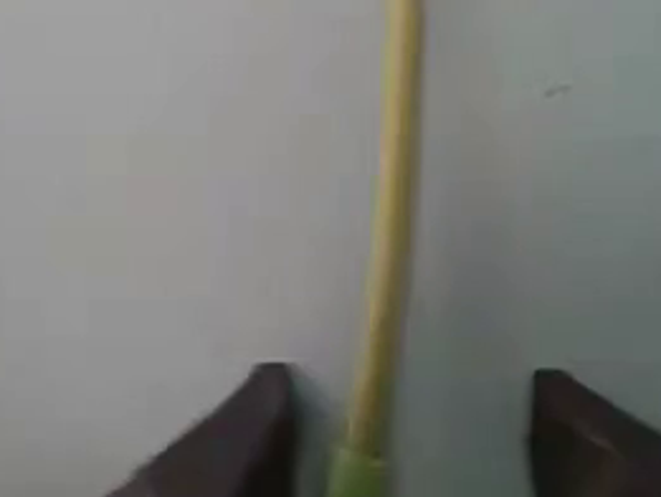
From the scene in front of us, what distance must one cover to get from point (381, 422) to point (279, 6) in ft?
0.174

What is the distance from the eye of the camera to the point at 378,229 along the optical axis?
0.327ft

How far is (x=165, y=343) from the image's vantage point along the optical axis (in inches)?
3.84

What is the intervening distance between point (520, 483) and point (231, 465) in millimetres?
37

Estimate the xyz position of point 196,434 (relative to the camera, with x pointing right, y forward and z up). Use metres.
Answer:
(-0.014, 0.085, -0.019)

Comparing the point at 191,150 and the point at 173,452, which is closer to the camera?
the point at 173,452

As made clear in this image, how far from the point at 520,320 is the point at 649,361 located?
16mm

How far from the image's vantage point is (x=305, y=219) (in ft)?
0.327

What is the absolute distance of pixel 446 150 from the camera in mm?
101

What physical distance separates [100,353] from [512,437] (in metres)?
0.050

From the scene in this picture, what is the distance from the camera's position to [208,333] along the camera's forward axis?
0.321ft

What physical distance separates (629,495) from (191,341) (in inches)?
2.01

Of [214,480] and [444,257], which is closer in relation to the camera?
[214,480]

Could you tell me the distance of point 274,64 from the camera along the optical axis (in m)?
0.103

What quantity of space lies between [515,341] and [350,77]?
0.125 feet

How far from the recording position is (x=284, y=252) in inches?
3.90

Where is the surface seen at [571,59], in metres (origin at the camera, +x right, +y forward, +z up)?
(0.030, 0.102, 0.023)

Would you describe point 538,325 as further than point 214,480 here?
Yes

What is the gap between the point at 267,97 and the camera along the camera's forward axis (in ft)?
0.336

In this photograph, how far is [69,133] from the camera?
102 mm

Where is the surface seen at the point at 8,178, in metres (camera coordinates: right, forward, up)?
(-0.040, 0.101, 0.009)
